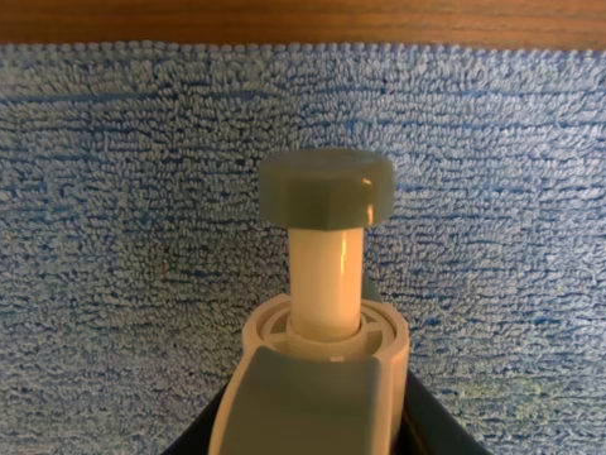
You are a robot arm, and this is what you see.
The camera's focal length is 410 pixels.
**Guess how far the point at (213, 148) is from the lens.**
3.9 inches

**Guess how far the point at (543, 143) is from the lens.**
3.8 inches

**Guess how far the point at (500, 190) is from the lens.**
3.9 inches

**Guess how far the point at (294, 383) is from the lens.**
2.7 inches

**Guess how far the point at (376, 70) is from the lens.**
3.6 inches

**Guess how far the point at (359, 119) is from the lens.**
3.7 inches

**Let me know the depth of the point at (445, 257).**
4.1 inches

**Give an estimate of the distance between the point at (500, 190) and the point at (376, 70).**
1.6 inches

